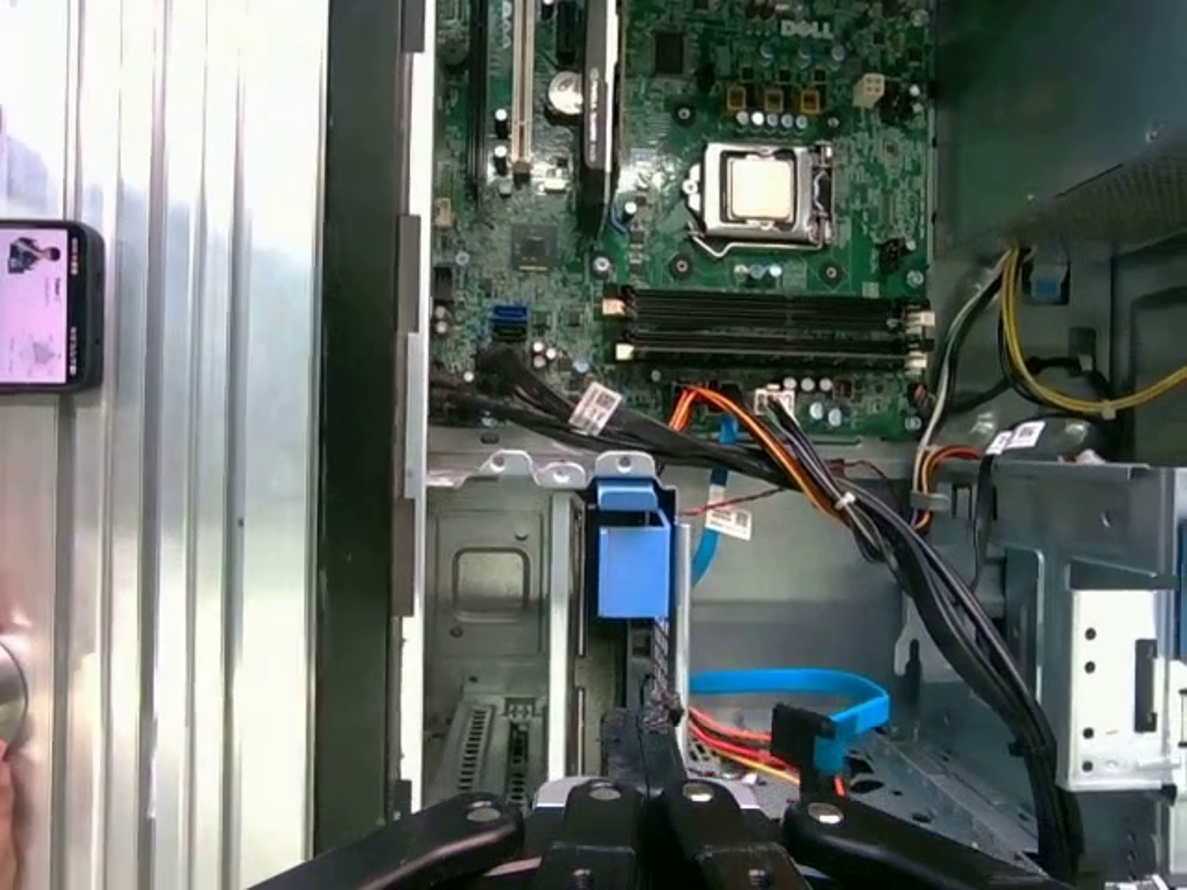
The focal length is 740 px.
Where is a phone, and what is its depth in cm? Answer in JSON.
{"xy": [51, 273], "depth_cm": 33.8}
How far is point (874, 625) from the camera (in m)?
0.382
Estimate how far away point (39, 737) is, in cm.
35.2
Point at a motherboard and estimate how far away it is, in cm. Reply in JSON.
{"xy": [681, 186], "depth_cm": 35.5}
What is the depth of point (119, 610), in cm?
35.5
